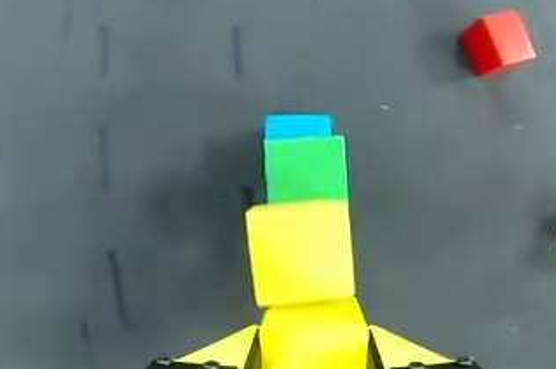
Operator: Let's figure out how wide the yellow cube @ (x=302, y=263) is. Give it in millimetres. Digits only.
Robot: 30
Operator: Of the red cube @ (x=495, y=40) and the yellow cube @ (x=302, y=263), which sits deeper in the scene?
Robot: red cube
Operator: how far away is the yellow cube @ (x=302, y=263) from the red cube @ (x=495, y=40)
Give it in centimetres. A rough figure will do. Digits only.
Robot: 16
